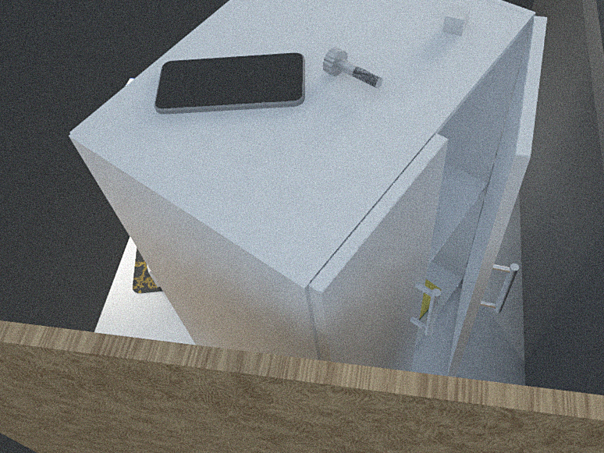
pixel (511, 238) distance from lens (centimeters) = 123.6
the phone seen at (231, 83) z-depth (centimeters) = 65.2
camera depth of the block seen at (456, 19) (centimeters) = 65.8
camera range to the bolt seen at (341, 64) (centimeters) = 63.7
distance from the phone seen at (231, 83) to the bolt seen at (341, 64) (centimeters) = 11.9
Euclidean distance the block seen at (456, 19) to pixel (511, 238) (centimeters) = 68.0
pixel (270, 339) camera range (centimeters) = 72.1
measured depth of pixel (371, 35) (centimeters) = 68.6
